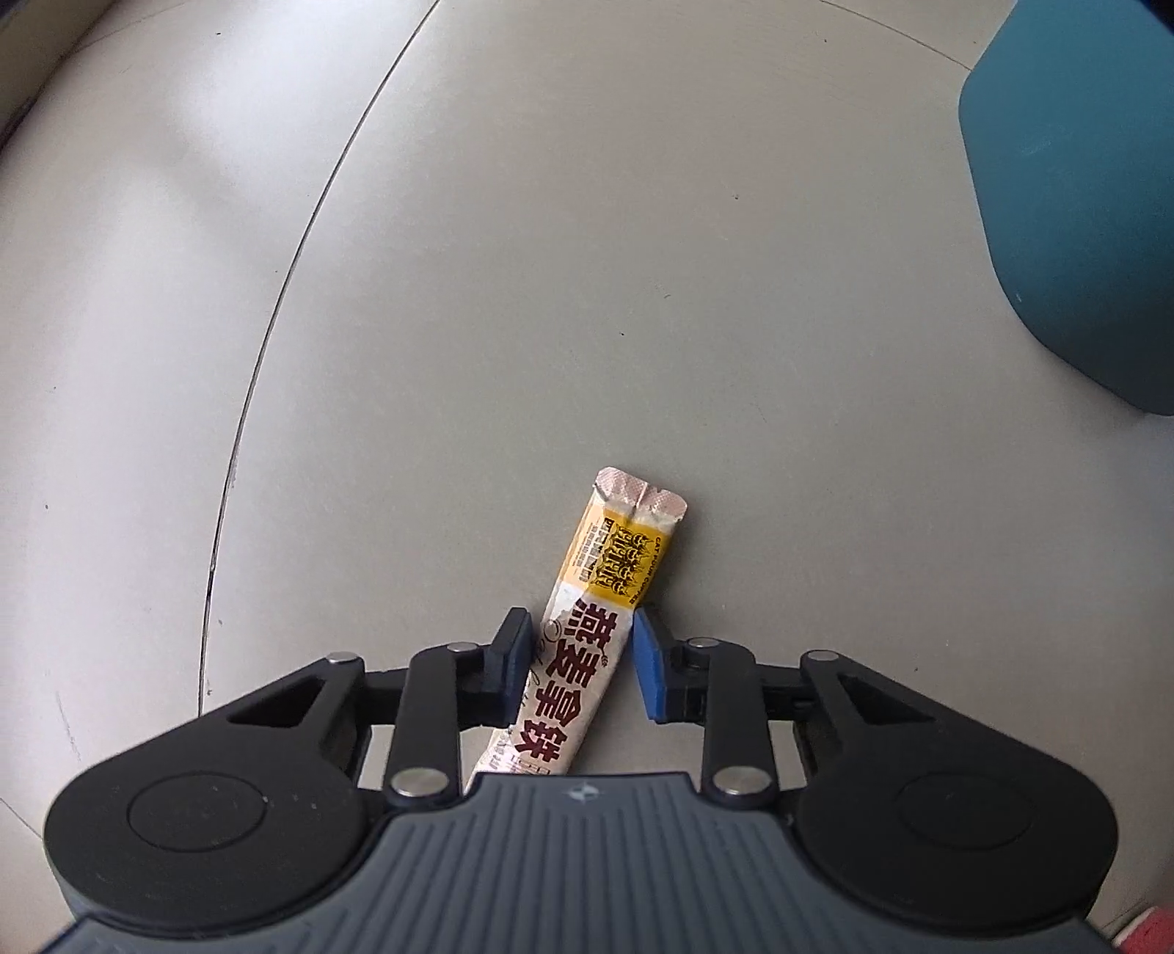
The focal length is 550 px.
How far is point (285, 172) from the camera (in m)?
0.159
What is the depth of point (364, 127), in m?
0.163
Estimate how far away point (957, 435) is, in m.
0.157
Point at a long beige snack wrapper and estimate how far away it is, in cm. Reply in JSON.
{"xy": [629, 521], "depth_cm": 13.3}
